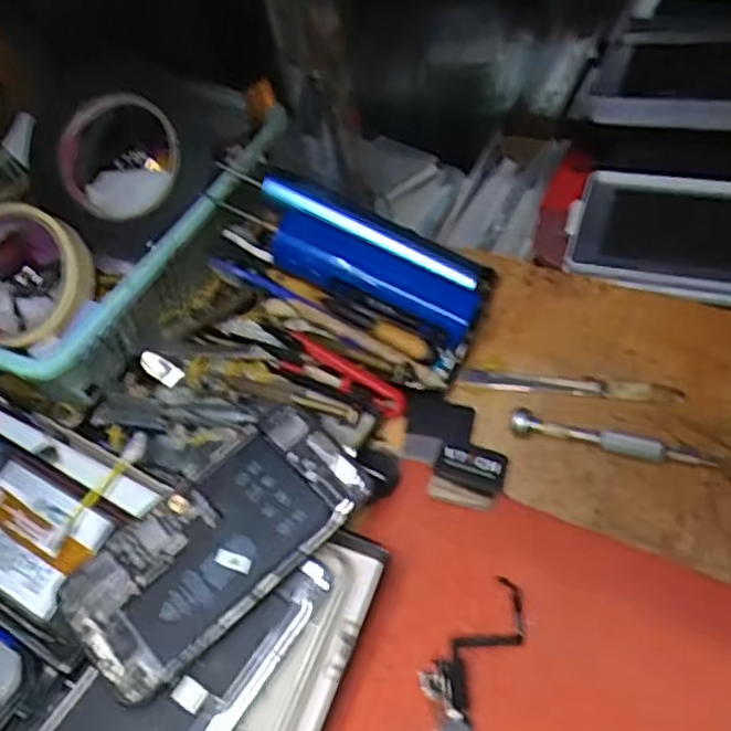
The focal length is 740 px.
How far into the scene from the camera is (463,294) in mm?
451

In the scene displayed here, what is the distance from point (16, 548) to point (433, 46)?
1.766ft

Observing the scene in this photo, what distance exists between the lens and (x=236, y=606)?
1.160 feet

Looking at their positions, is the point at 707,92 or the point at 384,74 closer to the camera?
the point at 707,92

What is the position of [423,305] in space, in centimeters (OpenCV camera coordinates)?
(3.4, -3.6, 43.7)

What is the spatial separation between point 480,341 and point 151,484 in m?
0.21

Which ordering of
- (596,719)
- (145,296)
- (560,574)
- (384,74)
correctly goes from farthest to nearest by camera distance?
1. (384,74)
2. (145,296)
3. (560,574)
4. (596,719)

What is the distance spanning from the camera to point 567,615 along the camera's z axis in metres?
0.36

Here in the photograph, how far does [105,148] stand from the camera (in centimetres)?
52.7

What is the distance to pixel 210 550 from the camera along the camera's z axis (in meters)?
0.37

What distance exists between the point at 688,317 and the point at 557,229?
4.79 inches

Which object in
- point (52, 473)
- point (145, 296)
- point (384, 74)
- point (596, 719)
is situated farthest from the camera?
point (384, 74)

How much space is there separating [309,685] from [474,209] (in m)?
0.41

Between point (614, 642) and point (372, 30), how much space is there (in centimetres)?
63.3

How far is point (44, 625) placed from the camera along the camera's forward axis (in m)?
0.37

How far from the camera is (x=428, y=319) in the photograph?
17.29 inches

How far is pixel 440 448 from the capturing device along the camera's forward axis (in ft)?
1.37

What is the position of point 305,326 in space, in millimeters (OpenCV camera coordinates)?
(-39, -25, 480)

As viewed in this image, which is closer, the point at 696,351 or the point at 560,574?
the point at 560,574

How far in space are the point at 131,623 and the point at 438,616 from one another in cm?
14.9

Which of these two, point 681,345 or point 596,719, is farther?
point 681,345

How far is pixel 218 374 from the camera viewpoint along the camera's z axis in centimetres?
46.8

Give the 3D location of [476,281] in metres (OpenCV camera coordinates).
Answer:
(0.070, -0.054, 0.469)
